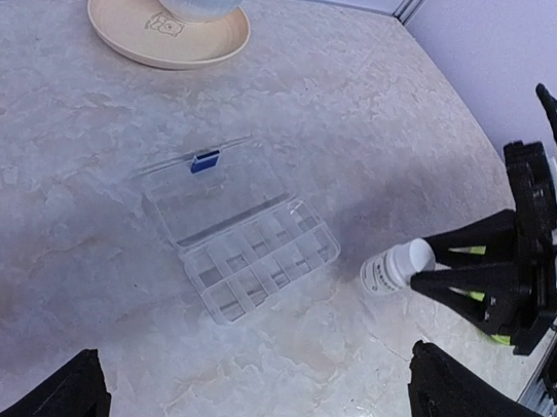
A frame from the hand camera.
(1) If the image were flipped horizontally, which would be further left, the small white bottle located at (394, 268) or the blue latch located at (206, 161)?
Solution: the small white bottle
(2) If the blue latch located at (206, 161) were moved to the other side of the small white bottle located at (394, 268), which way would it travel in the picture, left or right?
Solution: right
(3) A graduated filter darkens the photo progressively toward its top edge. Which of the small white bottle located at (394, 268) or the blue latch located at (206, 161) gets darkened more?
Solution: the blue latch
